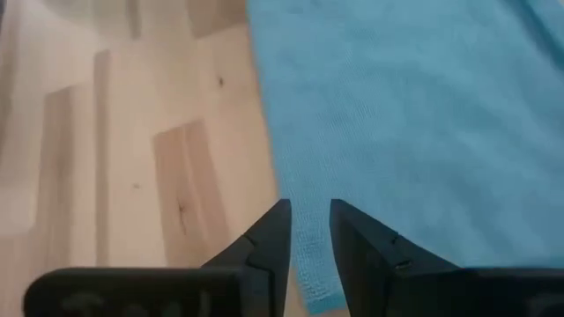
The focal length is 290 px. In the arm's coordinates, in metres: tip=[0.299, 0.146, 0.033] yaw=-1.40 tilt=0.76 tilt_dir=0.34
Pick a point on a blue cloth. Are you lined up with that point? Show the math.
Blue cloth: at (307, 211)
Where the gripper would land if lowered straight down: (315, 226)
Error right in the picture ≈ -0.004 m
Error up in the picture ≈ 0.008 m
Picture right, in the arm's axes = (cos(yaw), sin(yaw)) = (cos(-1.40), sin(-1.40)) = (0.170, -0.985)
Picture up, in the arm's axes = (-sin(yaw), cos(yaw)) = (0.985, 0.170)
Move = error right · picture right + error up · picture up = -0.004 · (0.170, -0.985) + 0.008 · (0.985, 0.170) = (0.007, 0.005) m
New position = tip + move = (0.299, 0.146) + (0.007, 0.005) = (0.306, 0.151) m
Length of the move = √(0.007² + 0.005²) = 0.009 m
Lined up (within 0.02 m)? 0.009 < 0.02, so yes
